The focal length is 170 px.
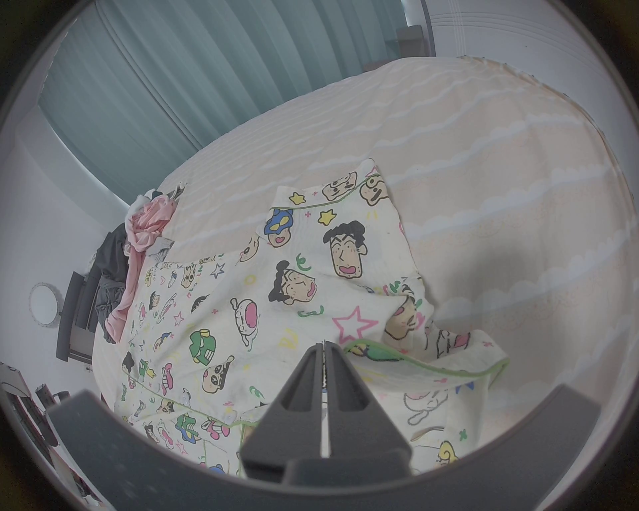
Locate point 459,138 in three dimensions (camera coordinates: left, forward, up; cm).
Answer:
(-17.3, 14.7, 14.4)

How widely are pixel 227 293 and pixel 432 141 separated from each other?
32.1cm

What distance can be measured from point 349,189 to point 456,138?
0.517 ft

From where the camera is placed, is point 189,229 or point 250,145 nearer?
point 189,229

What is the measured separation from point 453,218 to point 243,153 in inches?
22.06

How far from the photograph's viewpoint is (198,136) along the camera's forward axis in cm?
103.8

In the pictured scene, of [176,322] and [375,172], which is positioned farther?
[176,322]

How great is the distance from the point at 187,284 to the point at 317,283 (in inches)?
9.44

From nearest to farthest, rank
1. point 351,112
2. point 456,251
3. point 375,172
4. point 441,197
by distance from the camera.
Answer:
point 456,251
point 441,197
point 375,172
point 351,112

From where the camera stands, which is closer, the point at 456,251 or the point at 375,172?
the point at 456,251

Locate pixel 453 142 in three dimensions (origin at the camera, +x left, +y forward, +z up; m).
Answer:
(-0.166, 0.154, 0.140)

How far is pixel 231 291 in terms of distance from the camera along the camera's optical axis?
183 mm

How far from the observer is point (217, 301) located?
18.3 cm

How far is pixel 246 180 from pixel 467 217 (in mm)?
390

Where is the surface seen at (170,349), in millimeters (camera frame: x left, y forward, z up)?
(217, 184, -136)

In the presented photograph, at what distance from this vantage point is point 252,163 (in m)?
0.38

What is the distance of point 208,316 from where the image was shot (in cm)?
18.2

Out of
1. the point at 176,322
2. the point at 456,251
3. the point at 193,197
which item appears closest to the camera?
the point at 456,251

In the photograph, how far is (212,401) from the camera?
13.2cm

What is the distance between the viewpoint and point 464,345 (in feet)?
0.27

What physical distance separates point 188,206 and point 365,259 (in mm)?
531

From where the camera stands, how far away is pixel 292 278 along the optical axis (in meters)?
0.17

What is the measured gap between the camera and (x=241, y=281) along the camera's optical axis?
0.18 m
